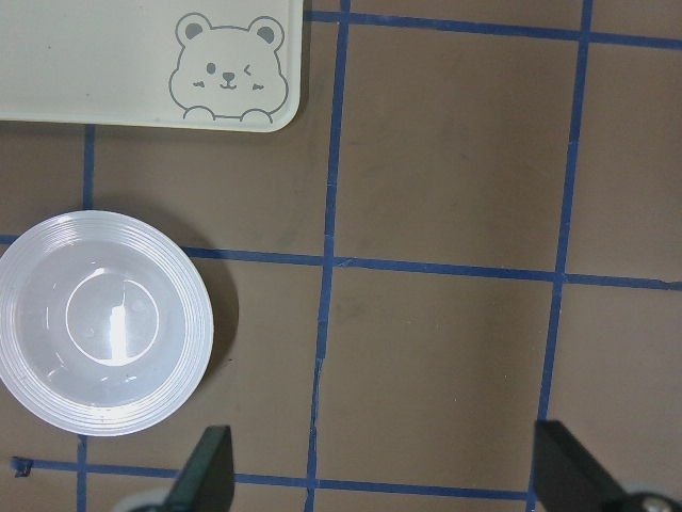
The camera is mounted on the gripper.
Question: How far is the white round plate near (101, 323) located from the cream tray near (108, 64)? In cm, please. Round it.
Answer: 26 cm

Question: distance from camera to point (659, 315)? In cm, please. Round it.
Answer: 51 cm

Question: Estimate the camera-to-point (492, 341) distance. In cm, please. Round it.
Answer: 52 cm

